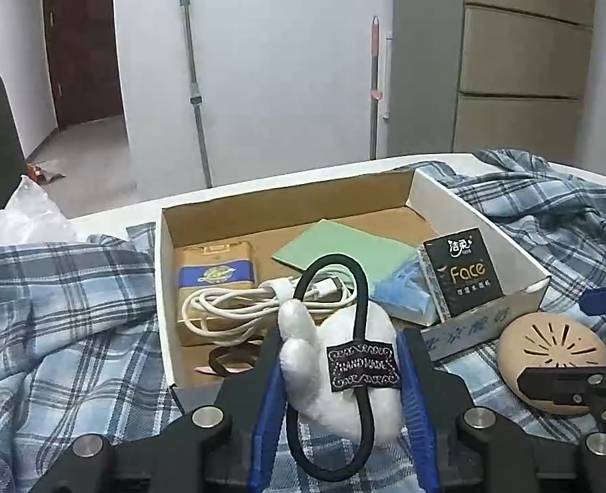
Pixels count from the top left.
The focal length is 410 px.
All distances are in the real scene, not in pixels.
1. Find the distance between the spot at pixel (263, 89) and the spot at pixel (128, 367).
49.0 in
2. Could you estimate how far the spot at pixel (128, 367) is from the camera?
9.3 in
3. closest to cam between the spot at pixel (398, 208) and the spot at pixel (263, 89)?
the spot at pixel (398, 208)
